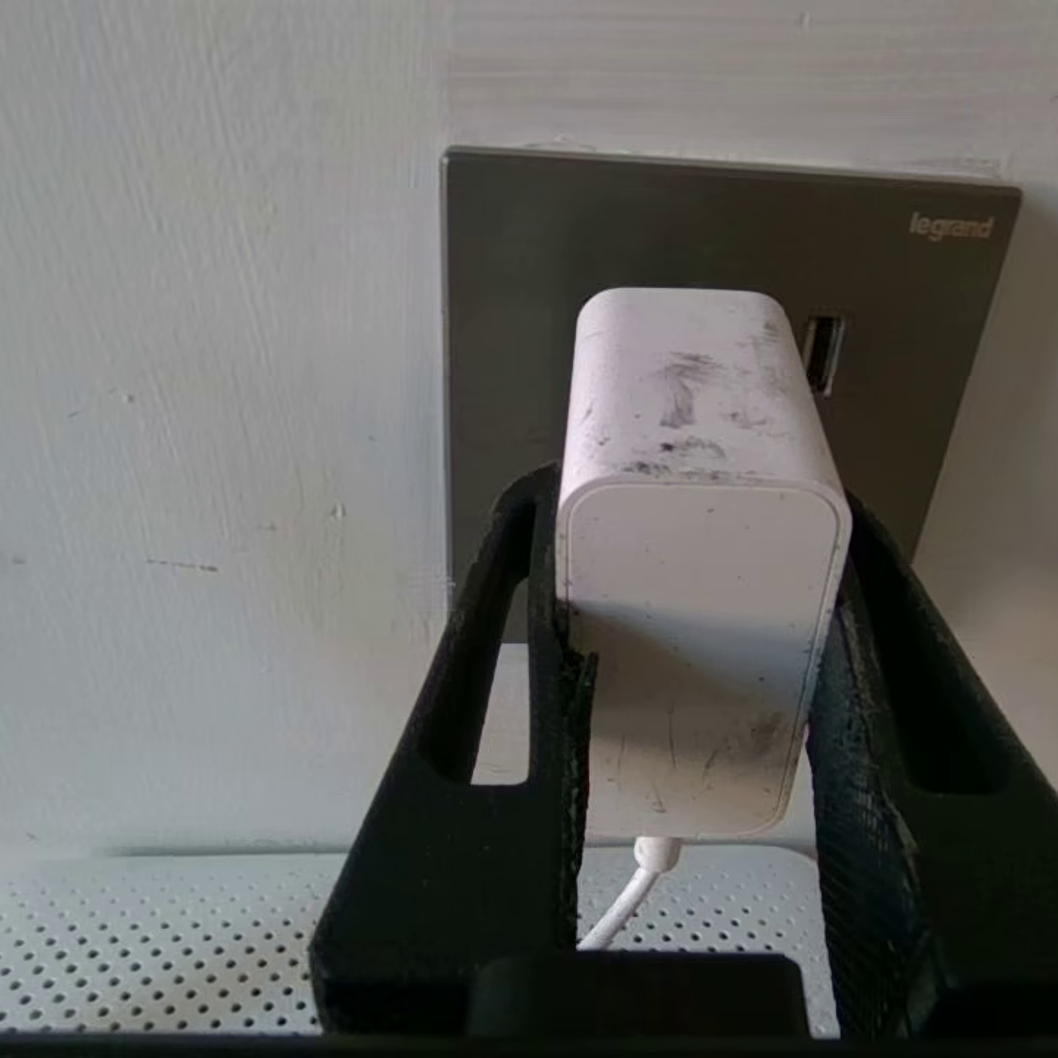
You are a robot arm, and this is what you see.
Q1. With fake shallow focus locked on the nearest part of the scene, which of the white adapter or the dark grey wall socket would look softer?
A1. The dark grey wall socket.

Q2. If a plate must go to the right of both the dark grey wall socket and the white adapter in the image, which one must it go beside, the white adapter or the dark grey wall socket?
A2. The dark grey wall socket.

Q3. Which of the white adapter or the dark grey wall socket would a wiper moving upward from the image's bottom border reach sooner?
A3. The white adapter.

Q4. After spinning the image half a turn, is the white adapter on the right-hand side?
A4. No.

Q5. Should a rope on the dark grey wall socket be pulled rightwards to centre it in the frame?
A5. No.

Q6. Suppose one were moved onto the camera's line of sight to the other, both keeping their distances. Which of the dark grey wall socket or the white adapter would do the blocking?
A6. The white adapter.

